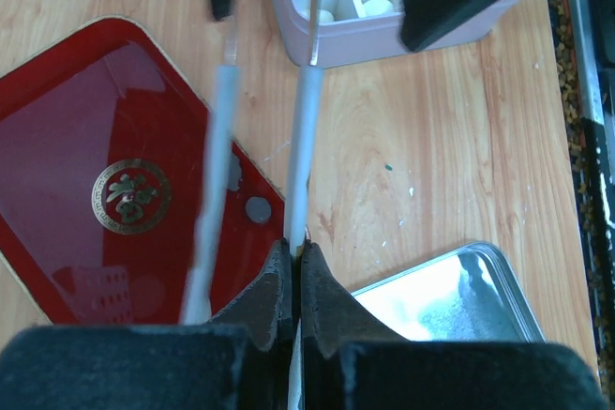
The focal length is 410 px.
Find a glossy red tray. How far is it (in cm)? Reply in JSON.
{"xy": [66, 150], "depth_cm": 29.3}
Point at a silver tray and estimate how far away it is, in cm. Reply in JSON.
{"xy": [455, 298], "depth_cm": 29.7}
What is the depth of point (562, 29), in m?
0.370
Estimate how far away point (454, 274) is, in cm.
30.1
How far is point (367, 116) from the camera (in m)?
0.323
